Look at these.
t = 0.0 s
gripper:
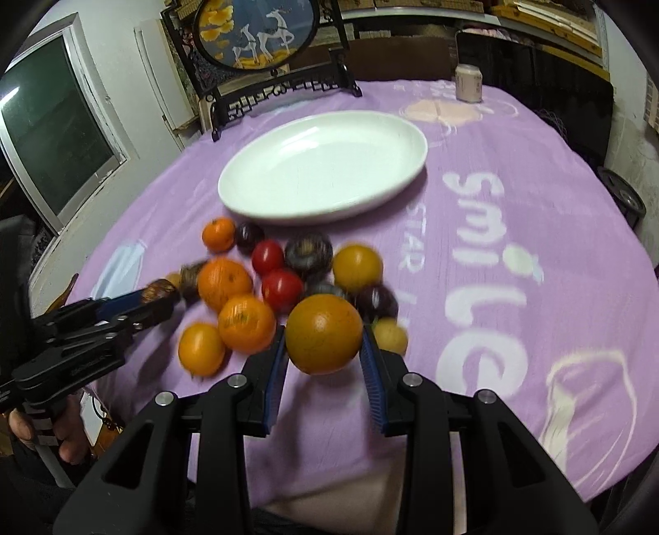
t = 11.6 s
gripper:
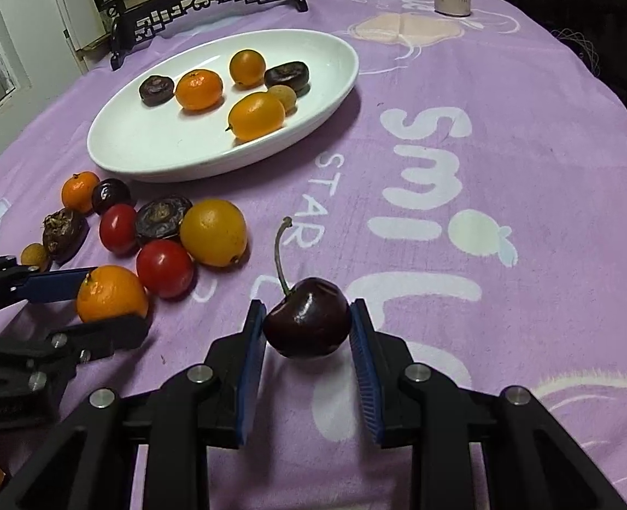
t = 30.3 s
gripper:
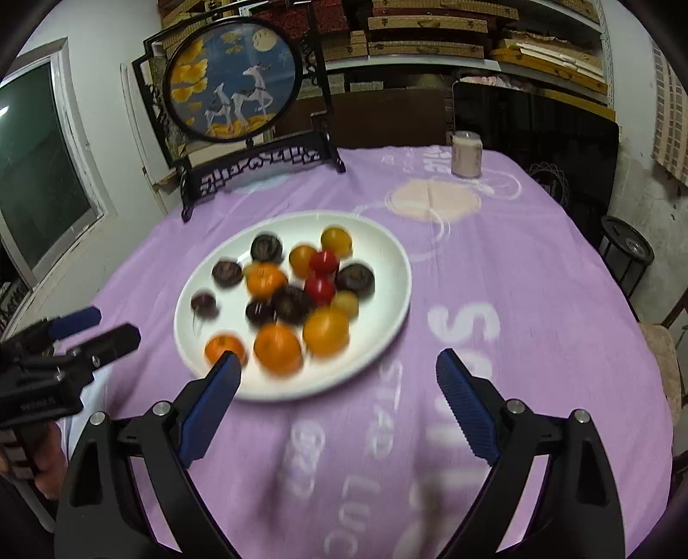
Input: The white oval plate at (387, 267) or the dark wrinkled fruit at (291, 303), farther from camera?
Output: The white oval plate is further.
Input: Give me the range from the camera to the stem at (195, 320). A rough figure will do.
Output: Its depth is about 26 centimeters.
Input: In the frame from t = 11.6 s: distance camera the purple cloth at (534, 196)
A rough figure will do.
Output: Looks like 17 centimeters.
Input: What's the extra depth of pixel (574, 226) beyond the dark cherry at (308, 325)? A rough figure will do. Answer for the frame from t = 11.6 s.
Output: It's 5 centimeters farther away.
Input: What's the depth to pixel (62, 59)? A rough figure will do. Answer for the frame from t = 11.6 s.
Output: 97 centimeters.
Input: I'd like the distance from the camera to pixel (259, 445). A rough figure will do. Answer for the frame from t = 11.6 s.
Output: Its depth is about 12 centimeters.
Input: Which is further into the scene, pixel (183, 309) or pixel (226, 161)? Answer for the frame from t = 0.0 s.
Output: Pixel (226, 161) is further away.
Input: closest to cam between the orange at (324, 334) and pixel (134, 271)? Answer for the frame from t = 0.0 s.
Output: Closer: the orange at (324, 334)
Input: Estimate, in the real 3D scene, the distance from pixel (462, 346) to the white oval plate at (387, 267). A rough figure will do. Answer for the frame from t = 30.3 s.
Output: That's roughly 11 centimeters.
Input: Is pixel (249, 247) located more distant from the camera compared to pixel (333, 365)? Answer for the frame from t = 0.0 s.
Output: Yep
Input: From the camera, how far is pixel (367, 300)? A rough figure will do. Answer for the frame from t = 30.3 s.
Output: It's about 26 centimeters away.
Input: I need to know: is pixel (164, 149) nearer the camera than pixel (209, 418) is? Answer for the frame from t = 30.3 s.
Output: Nope
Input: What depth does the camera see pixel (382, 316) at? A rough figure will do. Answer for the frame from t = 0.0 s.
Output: Around 15 centimeters.
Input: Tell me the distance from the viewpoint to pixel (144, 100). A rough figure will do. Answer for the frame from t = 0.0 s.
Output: I'd estimate 89 centimeters.
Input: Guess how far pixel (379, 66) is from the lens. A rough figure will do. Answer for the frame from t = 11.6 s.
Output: Its depth is about 30 centimeters.
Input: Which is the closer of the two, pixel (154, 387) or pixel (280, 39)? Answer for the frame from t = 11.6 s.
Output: Looks like pixel (154, 387).
